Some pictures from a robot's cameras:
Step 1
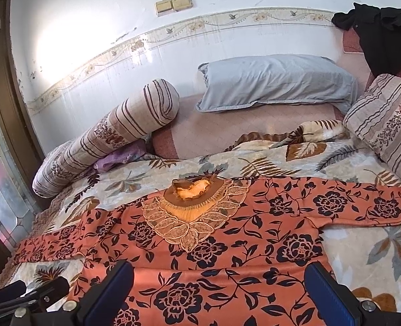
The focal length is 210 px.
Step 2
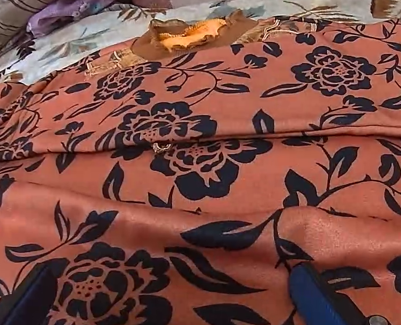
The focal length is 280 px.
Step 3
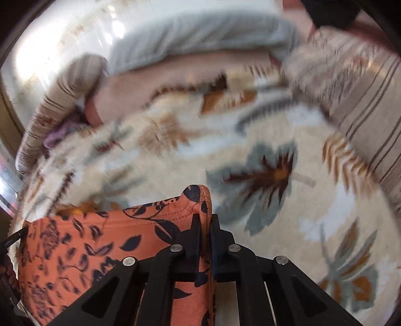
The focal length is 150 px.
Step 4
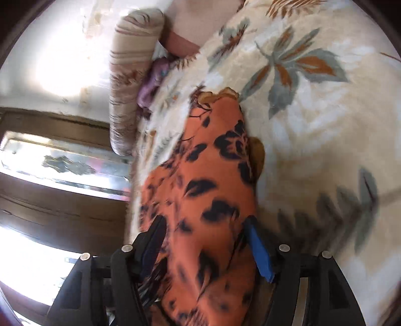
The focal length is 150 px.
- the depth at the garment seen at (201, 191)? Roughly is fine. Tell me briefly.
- 0.12 m from the camera.
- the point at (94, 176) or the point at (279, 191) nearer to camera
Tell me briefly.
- The point at (279, 191) is nearer.
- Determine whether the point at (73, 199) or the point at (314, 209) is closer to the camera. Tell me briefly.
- It looks like the point at (314, 209) is nearer.
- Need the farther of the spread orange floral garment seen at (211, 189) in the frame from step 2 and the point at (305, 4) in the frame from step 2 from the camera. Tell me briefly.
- The point at (305, 4) in the frame from step 2 is farther.
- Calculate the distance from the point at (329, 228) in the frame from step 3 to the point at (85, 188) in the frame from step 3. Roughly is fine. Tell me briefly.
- They're about 0.43 m apart.
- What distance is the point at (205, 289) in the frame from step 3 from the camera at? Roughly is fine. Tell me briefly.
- Roughly 0.10 m.
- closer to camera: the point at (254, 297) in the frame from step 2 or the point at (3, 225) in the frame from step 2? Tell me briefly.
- The point at (254, 297) in the frame from step 2 is nearer.
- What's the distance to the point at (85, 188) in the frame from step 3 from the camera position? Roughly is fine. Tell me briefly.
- It's 0.26 m away.
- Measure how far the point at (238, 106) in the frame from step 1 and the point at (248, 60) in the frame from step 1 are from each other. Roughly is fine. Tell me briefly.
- Around 0.26 m, point to point.
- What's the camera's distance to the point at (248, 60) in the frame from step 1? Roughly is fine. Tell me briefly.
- I'd estimate 0.74 m.
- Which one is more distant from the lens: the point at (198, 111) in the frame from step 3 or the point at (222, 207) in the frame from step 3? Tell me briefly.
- The point at (198, 111) in the frame from step 3, I'd say.
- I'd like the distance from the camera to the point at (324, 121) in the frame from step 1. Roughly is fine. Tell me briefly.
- I'd estimate 0.63 m.
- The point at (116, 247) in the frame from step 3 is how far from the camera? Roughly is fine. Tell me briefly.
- I'd estimate 0.14 m.
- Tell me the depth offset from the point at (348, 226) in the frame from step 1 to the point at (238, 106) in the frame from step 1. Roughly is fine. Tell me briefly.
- 0.35 m more distance.
